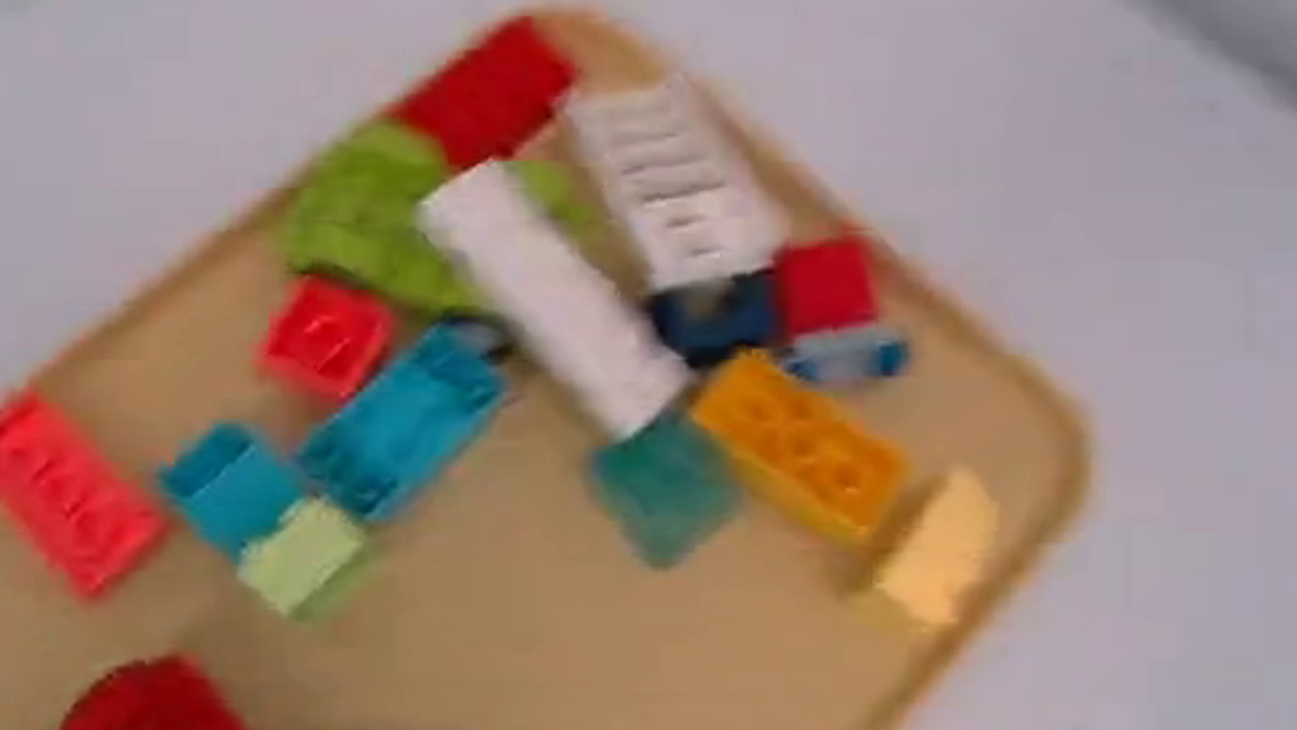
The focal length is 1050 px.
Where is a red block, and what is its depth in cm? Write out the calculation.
Location: (492, 97)
Endpoints: (456, 59), (526, 141)
Size in the image = sqrt((526 - 456)^2 + (141 - 59)^2) = 108 px
Physical size: about 3.9 cm
Depth = focal length * physical size / size in the image = 1050 * 3.9 / 108 = 37.9 cm
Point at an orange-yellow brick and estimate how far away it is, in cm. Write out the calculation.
Location: (790, 438)
Endpoints: (706, 384), (886, 511)
Size in the image = sqrt((886 - 706)^2 + (511 - 384)^2) = 220 px
Physical size: about 6.7 cm
Depth = focal length * physical size / size in the image = 1050 * 6.7 / 220 = 32.0 cm
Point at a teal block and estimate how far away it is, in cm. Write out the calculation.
Location: (664, 484)
Endpoints: (633, 439), (706, 539)
Size in the image = sqrt((706 - 633)^2 + (539 - 439)^2) = 124 px
Physical size: about 4.0 cm
Depth = focal length * physical size / size in the image = 1050 * 4.0 / 124 = 33.9 cm
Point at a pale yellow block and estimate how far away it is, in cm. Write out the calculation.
Location: (938, 559)
Endpoints: (910, 525), (982, 577)
Size in the image = sqrt((982 - 910)^2 + (577 - 525)^2) = 89 px
Physical size: about 2.6 cm
Depth = focal length * physical size / size in the image = 1050 * 2.6 / 89 = 30.7 cm
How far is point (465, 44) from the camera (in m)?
0.405
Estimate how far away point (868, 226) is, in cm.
38.4
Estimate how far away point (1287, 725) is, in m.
0.328
